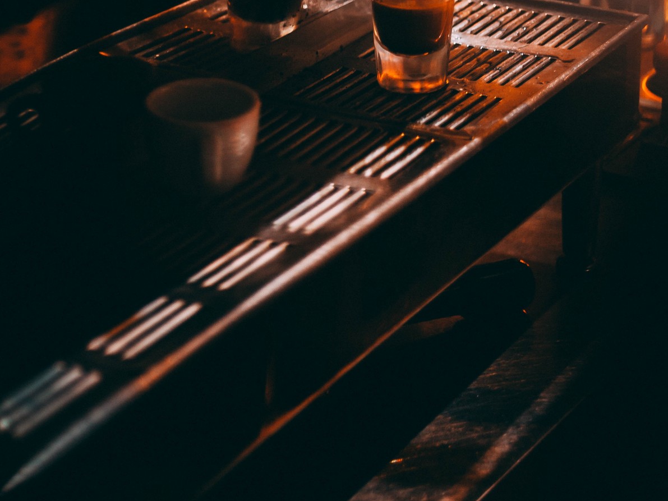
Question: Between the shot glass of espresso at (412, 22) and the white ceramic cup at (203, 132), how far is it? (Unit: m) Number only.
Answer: 0.16

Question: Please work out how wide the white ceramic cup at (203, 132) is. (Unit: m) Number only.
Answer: 0.06

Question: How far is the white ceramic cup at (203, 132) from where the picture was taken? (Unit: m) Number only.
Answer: 0.88

